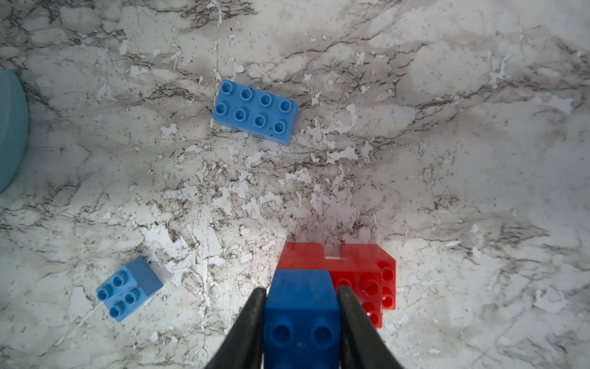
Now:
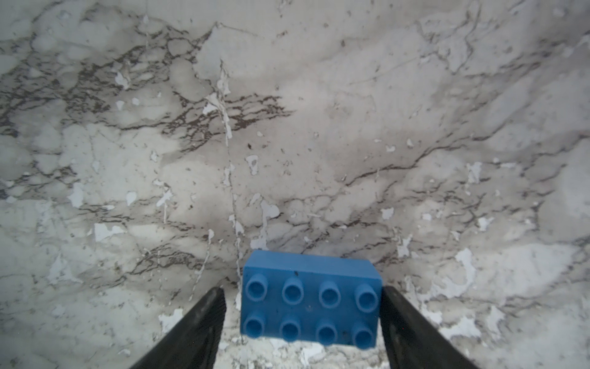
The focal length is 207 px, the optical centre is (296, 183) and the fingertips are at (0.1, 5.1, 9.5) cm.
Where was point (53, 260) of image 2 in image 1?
[102, 85]
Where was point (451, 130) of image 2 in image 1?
[349, 32]
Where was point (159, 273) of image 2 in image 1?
[165, 100]
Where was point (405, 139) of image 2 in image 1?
[321, 34]
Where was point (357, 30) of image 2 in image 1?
out of view
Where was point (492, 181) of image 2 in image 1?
[370, 64]
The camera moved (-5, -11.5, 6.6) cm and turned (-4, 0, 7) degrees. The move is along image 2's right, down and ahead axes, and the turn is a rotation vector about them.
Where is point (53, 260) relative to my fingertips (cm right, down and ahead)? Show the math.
Match in image 1: (102, 85)
Lens distortion: small, but non-square pixels can throw off triangulation
Estimated depth ≈ 11.8 cm
Right of the camera ≈ -13.9 cm
Down from the camera ≈ 4.1 cm
From the fingertips = (right, down, depth) - fingertips = (-13.9, 4.1, 11.8) - (0.1, 5.1, 9.5) = (-14.0, -1.0, 2.3) cm
Would the fingertips close on that exact spot? no
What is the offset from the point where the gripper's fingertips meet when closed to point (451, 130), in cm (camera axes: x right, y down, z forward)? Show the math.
Match in image 1: (349, 32)
Lens distortion: small, but non-square pixels can throw off triangulation
Estimated depth ≈ 10.6 cm
Right of the camera ≈ 7.9 cm
Down from the camera ≈ -2.5 cm
From the fingertips = (right, down, depth) - fingertips = (7.9, -2.5, 10.6) - (0.1, 5.1, 9.5) = (7.8, -7.6, 1.1) cm
Would the fingertips close on that exact spot? no
